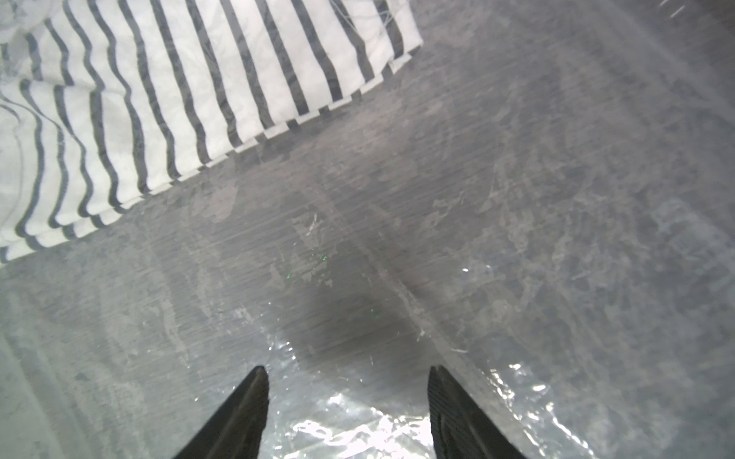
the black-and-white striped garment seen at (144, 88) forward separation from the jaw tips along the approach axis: 10.2 cm
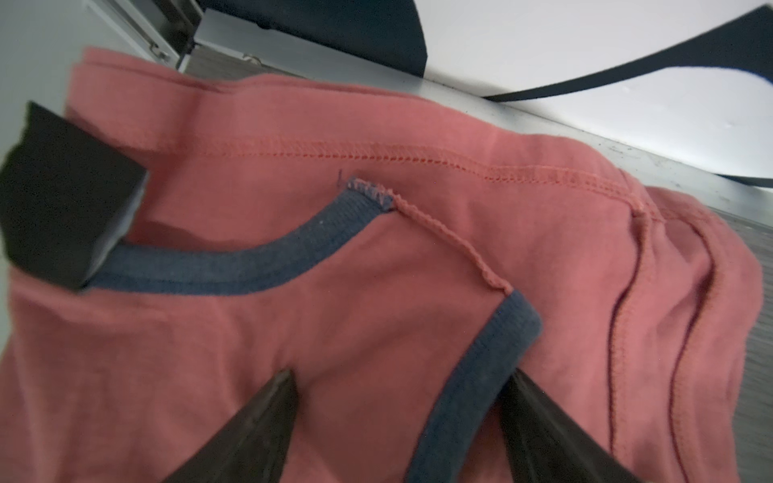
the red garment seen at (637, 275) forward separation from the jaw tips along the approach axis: 2.6 cm
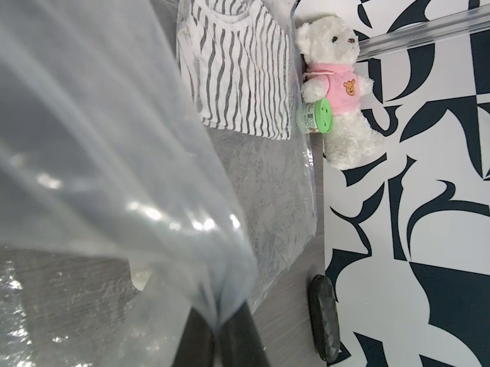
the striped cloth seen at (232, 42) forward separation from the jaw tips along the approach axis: 37.3 cm
